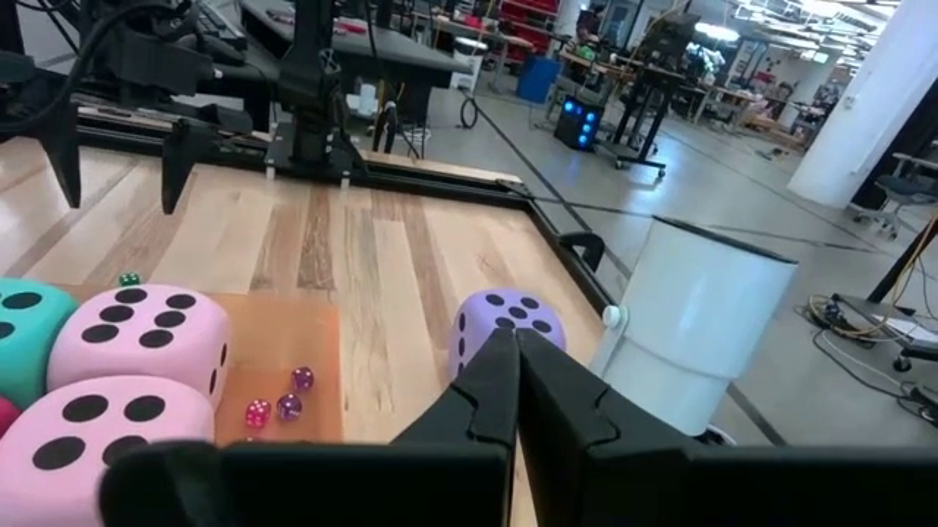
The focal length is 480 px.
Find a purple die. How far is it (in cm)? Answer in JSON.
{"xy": [496, 308], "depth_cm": 40.4}
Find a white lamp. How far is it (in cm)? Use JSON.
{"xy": [708, 284], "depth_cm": 33.2}
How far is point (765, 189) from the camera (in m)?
5.16
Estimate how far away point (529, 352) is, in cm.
9.0
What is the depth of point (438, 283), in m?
0.57
